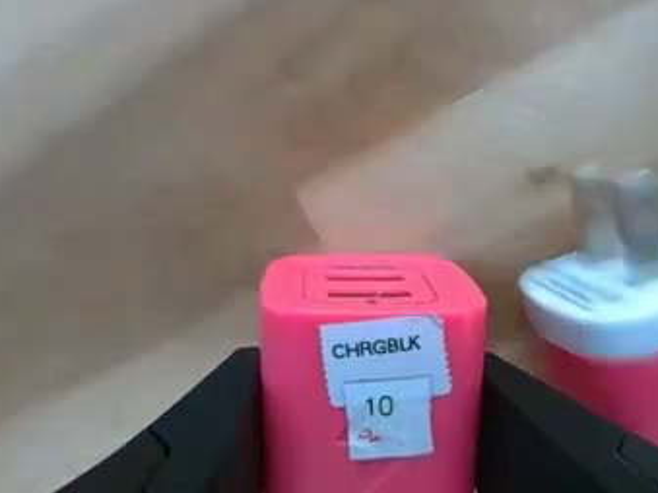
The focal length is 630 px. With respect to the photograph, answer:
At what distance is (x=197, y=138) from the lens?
11.3 cm

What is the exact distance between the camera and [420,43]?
0.11 metres

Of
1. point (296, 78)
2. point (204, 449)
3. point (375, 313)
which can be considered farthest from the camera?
point (296, 78)

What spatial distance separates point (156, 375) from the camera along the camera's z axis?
122 mm

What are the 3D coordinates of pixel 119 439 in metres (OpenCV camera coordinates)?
(-0.043, 0.040, 0.125)

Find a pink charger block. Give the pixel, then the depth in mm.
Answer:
[373,427], 88 mm

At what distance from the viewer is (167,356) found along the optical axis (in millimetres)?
121

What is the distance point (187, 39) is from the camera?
0.359 ft

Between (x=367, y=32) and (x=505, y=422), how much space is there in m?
0.07

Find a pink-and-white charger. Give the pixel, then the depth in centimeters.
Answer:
[647, 356], 9.7 centimeters

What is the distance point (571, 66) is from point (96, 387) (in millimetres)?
107

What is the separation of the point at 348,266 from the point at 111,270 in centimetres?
4.6

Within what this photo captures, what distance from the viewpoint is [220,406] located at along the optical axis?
7.8cm

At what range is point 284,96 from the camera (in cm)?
11.2

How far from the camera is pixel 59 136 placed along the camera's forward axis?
0.11m

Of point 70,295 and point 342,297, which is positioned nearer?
point 342,297

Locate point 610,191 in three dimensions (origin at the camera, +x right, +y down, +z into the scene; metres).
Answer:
(0.049, -0.010, 0.113)

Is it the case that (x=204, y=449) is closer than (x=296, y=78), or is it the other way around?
(x=204, y=449)
